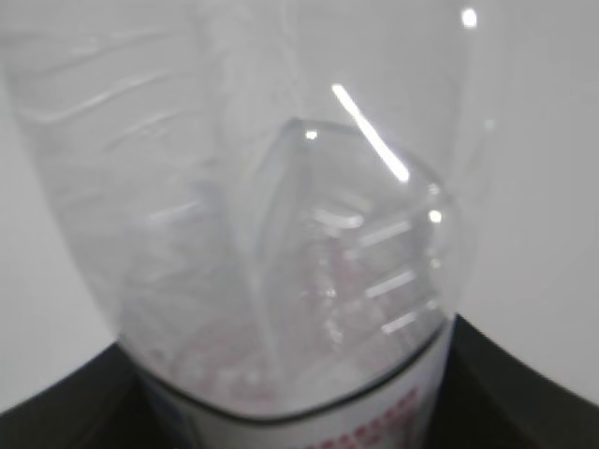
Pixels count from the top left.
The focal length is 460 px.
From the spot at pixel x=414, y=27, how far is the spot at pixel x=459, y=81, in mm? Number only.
57

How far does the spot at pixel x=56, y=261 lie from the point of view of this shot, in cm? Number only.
36.5

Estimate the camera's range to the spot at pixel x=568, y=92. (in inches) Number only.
13.8

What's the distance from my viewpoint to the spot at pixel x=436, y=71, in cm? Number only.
36.6

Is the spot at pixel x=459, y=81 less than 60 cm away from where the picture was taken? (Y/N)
Y

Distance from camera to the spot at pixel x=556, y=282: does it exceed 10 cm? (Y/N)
Y

